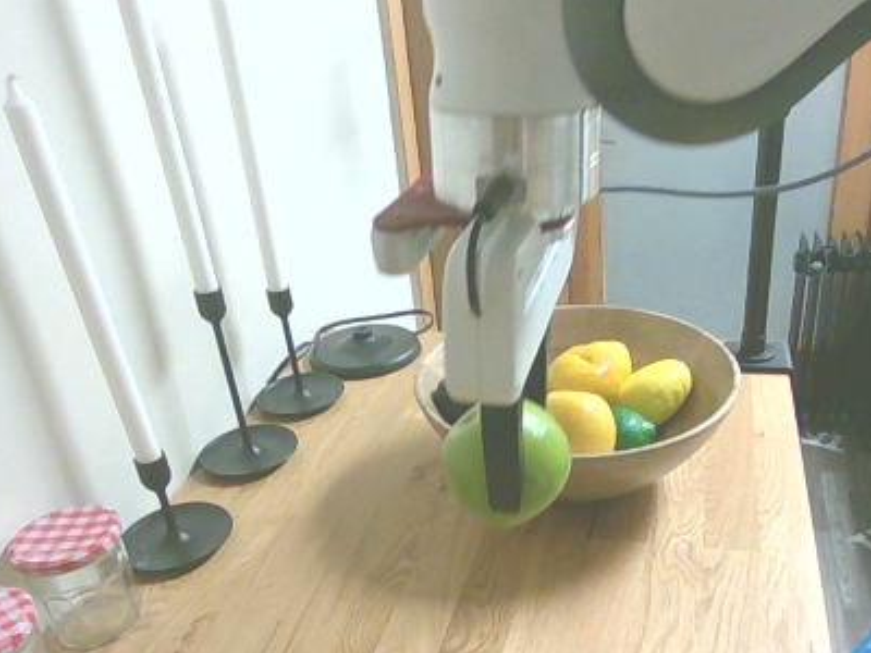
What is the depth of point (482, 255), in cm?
38.2
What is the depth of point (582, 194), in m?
0.43
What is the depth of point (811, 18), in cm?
29.3
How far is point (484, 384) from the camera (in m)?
0.41
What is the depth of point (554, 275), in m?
0.50
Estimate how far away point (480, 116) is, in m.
0.41
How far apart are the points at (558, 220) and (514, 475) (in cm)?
14.8
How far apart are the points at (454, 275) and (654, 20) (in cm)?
14.2
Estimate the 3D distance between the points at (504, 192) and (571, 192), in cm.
3.8
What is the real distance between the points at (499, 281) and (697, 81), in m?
0.12
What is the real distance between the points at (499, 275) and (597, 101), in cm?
8.8
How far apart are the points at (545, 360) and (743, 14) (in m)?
0.28
